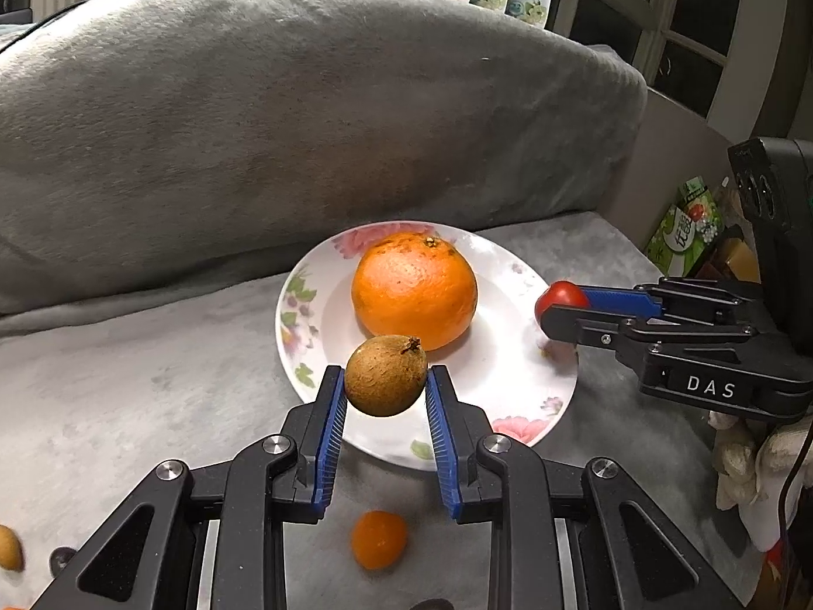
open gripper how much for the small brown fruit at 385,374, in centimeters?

Maybe 2.5 cm.

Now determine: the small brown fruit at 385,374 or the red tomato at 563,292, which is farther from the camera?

The red tomato lies farther out.

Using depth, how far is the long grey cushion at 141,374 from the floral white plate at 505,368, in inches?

8.8 in

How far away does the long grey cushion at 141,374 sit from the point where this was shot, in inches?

Looks like 6.9 in.

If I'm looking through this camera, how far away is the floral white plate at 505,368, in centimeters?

It's 21.1 cm away.

